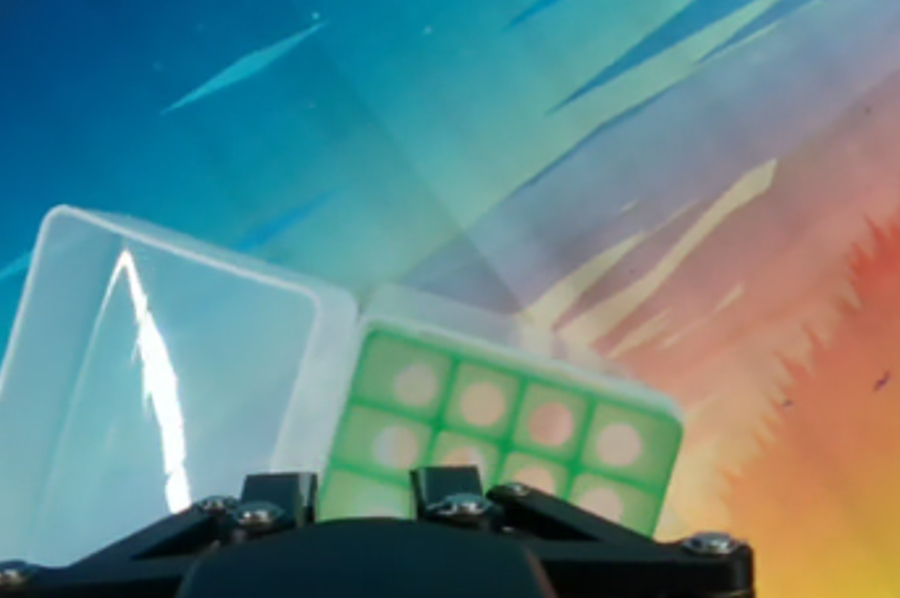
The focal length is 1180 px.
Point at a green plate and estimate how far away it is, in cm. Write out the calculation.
Location: (507, 431)
Edge pixels: (343, 412), (664, 492)
Apparent span = √((664 − 343)² + (492 − 412)²) = 331 px
Real span ≈ 8.3 cm
Distance = focal length × real span / apparent span = 1180 × 8.3 / 331 = 29.6 cm
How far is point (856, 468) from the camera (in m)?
0.43
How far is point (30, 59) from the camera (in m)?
0.43
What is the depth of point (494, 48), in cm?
43.1
